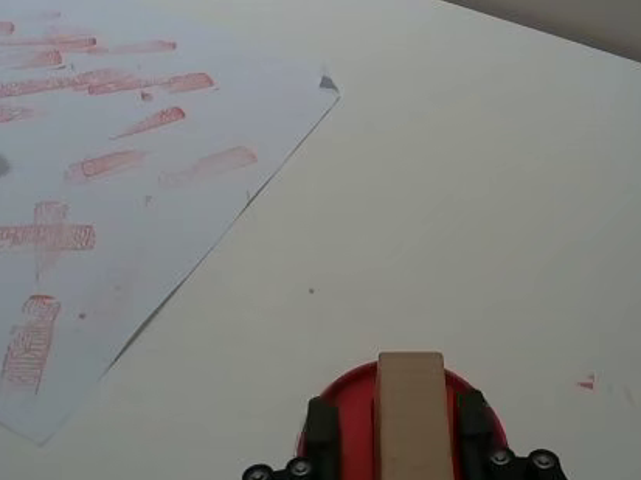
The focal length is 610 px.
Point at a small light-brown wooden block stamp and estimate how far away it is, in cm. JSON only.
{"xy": [413, 400], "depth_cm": 15.8}
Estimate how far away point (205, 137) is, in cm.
27.4
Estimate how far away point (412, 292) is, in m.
0.23
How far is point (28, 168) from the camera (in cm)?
25.2
